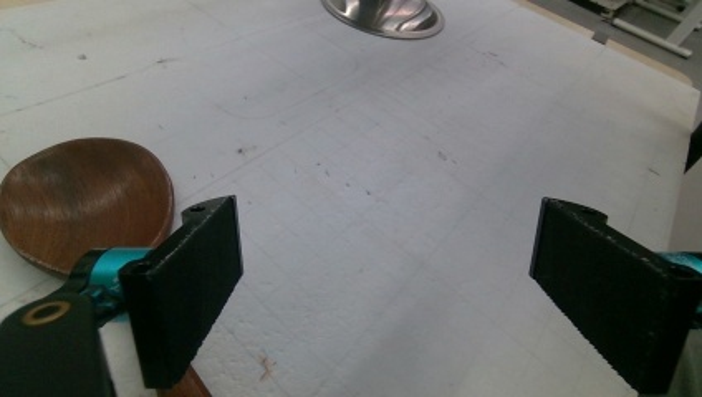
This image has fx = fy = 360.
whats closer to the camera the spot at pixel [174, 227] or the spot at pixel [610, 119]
The spot at pixel [174, 227]

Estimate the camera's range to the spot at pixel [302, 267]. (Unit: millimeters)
195 millimeters

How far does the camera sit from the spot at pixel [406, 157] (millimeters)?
266 millimeters

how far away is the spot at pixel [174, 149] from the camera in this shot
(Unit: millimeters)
232 millimeters

